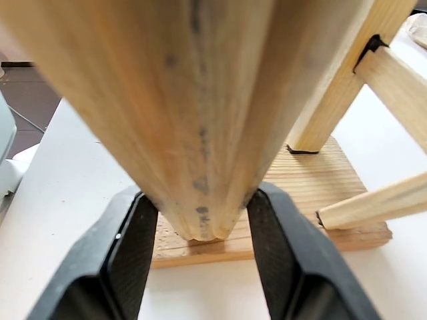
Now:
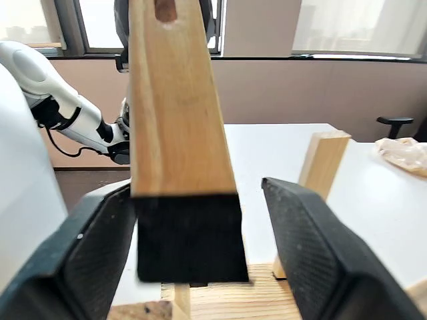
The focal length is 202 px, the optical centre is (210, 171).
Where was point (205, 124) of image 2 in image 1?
moved
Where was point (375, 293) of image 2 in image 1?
on the gripper
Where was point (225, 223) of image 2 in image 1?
moved
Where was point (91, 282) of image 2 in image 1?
on the gripper
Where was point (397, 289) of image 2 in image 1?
on the gripper
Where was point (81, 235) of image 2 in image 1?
on the gripper
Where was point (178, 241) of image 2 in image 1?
moved
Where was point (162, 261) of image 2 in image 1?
moved
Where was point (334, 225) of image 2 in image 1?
on the gripper
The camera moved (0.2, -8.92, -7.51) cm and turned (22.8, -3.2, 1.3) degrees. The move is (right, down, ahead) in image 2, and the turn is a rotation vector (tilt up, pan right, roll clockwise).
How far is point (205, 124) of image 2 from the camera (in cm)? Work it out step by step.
Same point in image 1: it moved, so can't triangulate
Depth by eye ≈ 9.8 cm
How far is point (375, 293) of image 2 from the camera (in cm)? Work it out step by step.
Same point in image 1: it moves with the camera, so can't triangulate
Depth by eye ≈ 4.4 cm
